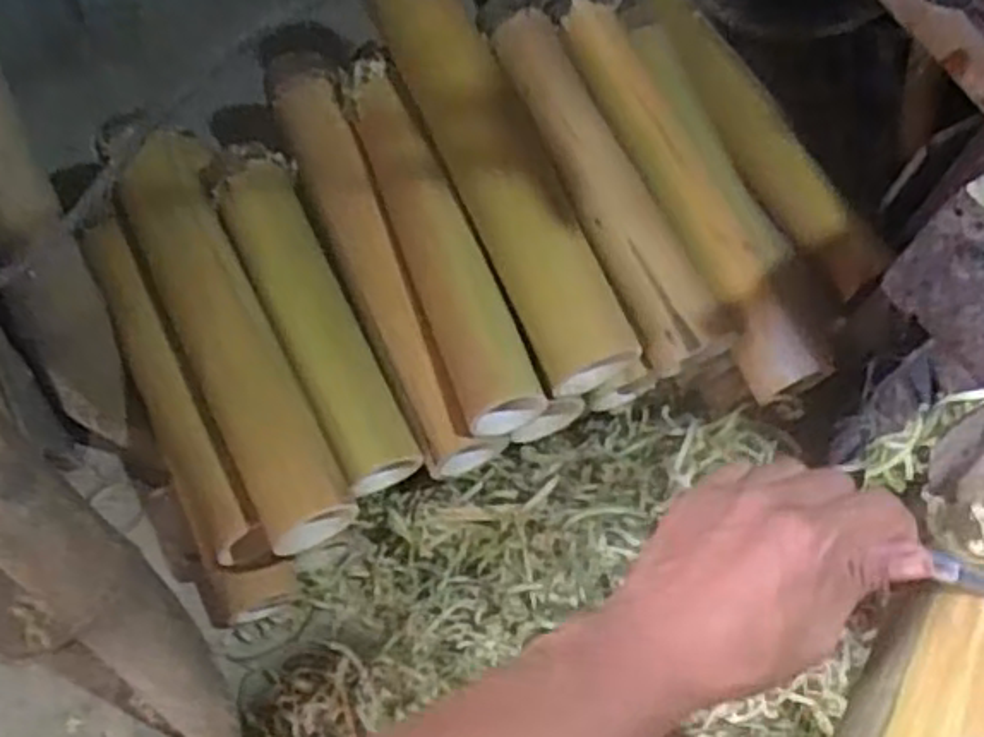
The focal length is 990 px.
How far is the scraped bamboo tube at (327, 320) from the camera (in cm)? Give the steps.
Opposite edges: (232, 146), (390, 485)
Physical size ≈ 33.2 cm
Size in pixels = sqrt((390 - 232)^2 + (485 - 146)^2) = 374 px
Depth = focal length * physical size / size in pixels = 990 * 33.2 / 374 = 87.9 cm
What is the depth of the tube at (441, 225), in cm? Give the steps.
Opposite edges: (361, 55), (513, 430)
Physical size ≈ 35.8 cm
Size in pixels = sqrt((513 - 361)^2 + (430 - 55)^2) = 405 px
Depth = focal length * physical size / size in pixels = 990 * 35.8 / 405 = 87.5 cm
